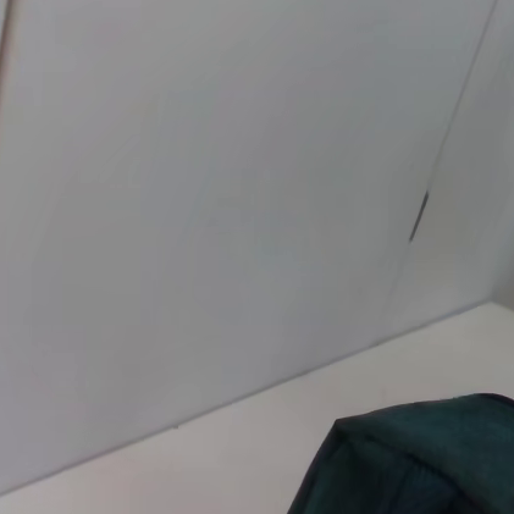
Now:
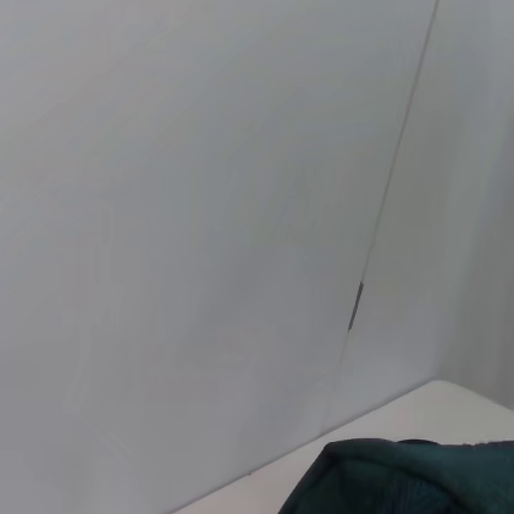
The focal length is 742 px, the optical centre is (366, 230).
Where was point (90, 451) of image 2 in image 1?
[154, 337]
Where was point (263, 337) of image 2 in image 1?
[326, 241]
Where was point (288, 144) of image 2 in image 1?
[366, 38]
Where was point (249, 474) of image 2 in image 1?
[303, 375]
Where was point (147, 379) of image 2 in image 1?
[211, 271]
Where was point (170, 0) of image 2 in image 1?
out of view
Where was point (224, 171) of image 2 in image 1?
[299, 61]
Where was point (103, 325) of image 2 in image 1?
[172, 211]
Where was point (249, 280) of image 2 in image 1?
[317, 180]
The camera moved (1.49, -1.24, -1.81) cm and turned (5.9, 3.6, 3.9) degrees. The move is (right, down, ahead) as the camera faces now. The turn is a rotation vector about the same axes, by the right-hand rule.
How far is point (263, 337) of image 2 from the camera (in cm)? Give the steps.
Same point in image 1: (326, 241)
Lens distortion: small
Corrected for the turn = (326, 241) rotated by (-5.9, -3.6, -3.9) degrees = (282, 322)
Disparity in x = 282 - 263 = 19 px
Pixels from centre = 282 - 366 = -84 px
Depth = (focal length × move right - pixels from centre × move ahead) / disparity = (742 × 1.49 - (-84) × (-1.81)) / 19 = (1105.58 - 152.04) / 19 = 953.54 / 19 = 50.2 cm
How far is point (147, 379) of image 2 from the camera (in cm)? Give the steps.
Same point in image 1: (211, 271)
Lens distortion: small
Corrected for the turn = (211, 271) rotated by (-5.9, -3.6, -3.9) degrees = (165, 362)
Disparity in x = 165 - 147 = 18 px
Pixels from centre = 165 - 366 = -201 px
Depth = (focal length × move right - pixels from centre × move ahead) / disparity = (742 × 1.49 - (-201) × (-1.81)) / 18 = (1105.58 - 363.81) / 18 = 741.77 / 18 = 41.2 cm
